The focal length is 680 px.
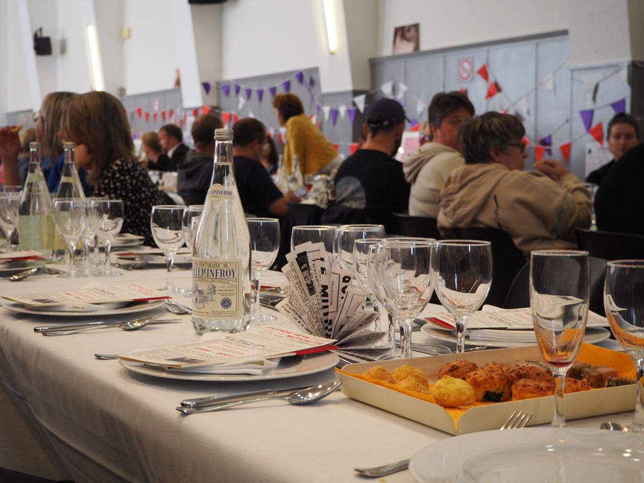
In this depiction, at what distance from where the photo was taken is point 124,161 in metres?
2.97

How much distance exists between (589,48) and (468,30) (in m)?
1.46

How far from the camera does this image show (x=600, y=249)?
8.19 ft

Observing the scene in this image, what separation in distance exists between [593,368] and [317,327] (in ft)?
1.40

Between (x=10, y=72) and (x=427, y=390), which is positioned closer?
(x=427, y=390)

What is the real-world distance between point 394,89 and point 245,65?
316 cm

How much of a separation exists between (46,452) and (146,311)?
0.35 metres

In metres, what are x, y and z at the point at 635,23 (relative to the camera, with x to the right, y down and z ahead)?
(2.26, -1.57, 4.92)

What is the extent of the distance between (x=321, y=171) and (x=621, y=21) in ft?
8.36

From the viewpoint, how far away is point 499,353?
3.00ft

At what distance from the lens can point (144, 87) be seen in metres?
12.1

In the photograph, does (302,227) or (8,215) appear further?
(8,215)

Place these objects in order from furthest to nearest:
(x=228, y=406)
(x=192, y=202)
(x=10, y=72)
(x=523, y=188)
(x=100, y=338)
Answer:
(x=10, y=72) → (x=192, y=202) → (x=523, y=188) → (x=100, y=338) → (x=228, y=406)

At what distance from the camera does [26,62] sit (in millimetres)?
14062

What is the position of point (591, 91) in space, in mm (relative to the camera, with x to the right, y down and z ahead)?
(2108, -1173, 5348)

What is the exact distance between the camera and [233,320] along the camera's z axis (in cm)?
111

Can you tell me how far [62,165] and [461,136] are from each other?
192 centimetres

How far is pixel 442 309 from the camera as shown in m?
1.43

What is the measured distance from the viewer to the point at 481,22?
6.31 m

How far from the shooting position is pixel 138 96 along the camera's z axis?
1218cm

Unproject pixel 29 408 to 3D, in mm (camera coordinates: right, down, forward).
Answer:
(-503, 287, 1175)

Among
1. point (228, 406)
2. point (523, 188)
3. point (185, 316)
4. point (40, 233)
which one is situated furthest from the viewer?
point (523, 188)

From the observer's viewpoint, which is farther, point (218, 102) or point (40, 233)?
point (218, 102)
